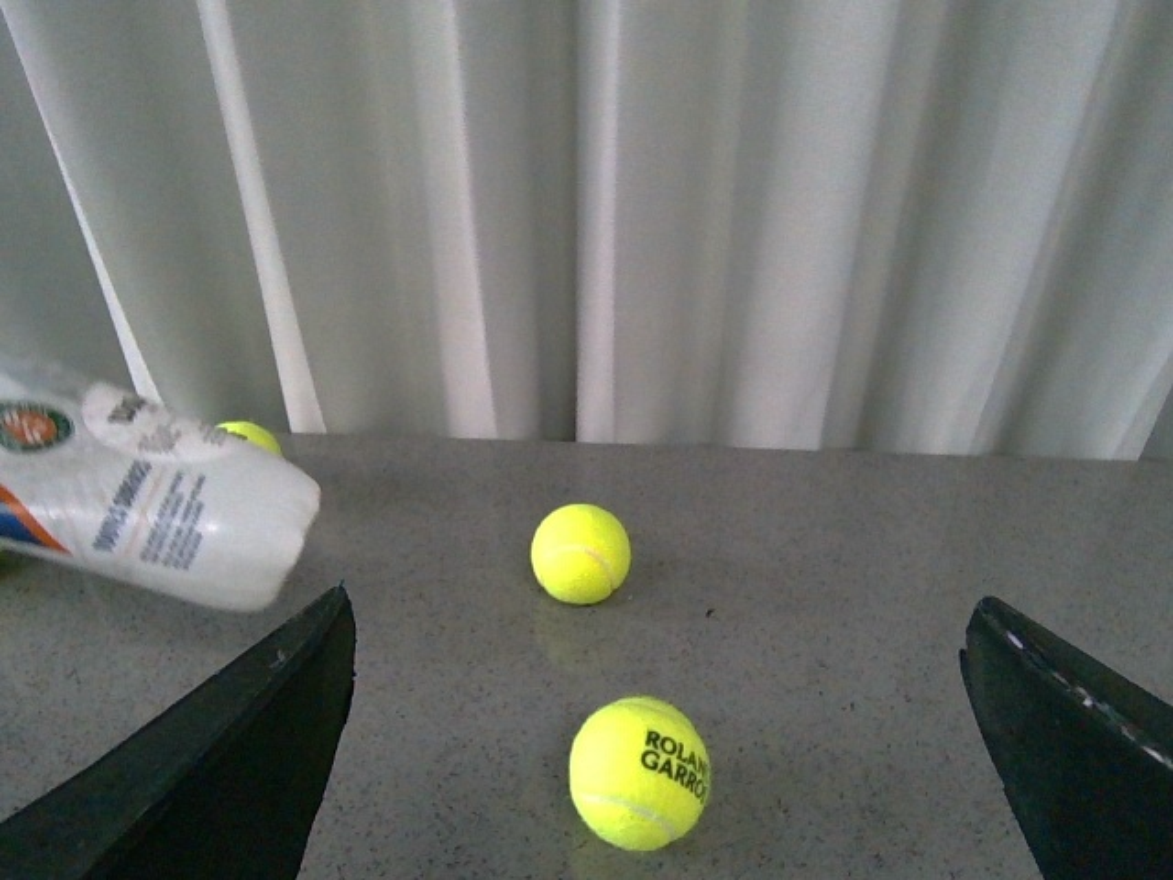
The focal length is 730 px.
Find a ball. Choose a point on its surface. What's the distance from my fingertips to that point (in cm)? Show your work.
Where the fingertips would meet: pixel (644, 612), depth ≈ 10.0 cm
Ball: pixel (642, 774), depth ≈ 32.3 cm
Forward = object depth - fingertip depth = 32.3 - 10.0 = 22.3 cm
Right of the fingertips ≈ 1.7 cm
Down from the fingertips ≈ 12.2 cm
Straight-line distance = sqrt(forward^2 + right^2 + down^2) = sqrt(22.3^2 + 1.7^2 + 12.2^2) = 25.5 cm
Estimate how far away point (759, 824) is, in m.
0.366
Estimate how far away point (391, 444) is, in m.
0.714
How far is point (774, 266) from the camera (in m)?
0.627
